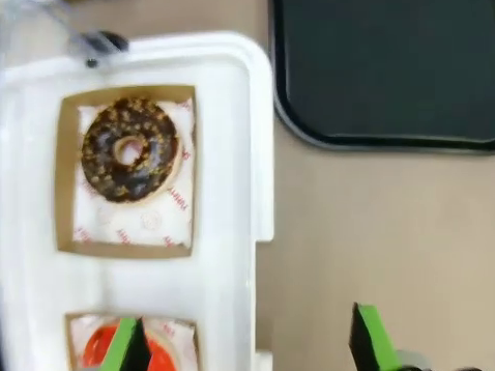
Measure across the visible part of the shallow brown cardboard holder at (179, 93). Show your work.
True span ≈ 15.2 cm
Edge pixels: (123, 257), (129, 87)
Apparent span = sqrt((129 - 123)^2 + (257 - 87)^2) = 170 px
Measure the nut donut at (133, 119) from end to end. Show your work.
True span ≈ 9.0 cm
Edge pixels: (93, 187), (166, 114)
Apparent span = sqrt((166 - 93)^2 + (187 - 114)^2) = 103 px
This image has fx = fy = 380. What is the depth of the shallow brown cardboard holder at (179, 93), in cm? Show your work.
Depth = focal length * true span / apparent span = 380 * 15.2 / 170 = 34.0 cm
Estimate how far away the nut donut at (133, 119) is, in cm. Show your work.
Depth = focal length * true span / apparent span = 380 * 9.0 / 103 = 33.2 cm
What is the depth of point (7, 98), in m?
0.363
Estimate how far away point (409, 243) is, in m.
0.313
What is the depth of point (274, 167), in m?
0.329
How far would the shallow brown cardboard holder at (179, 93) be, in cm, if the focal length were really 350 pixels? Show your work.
Depth = focal length * true span / apparent span = 350 * 15.2 / 170 = 31.3 cm
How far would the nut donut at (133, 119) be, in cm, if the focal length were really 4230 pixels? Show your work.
Depth = focal length * true span / apparent span = 4230 * 9.0 / 103 = 369.6 cm
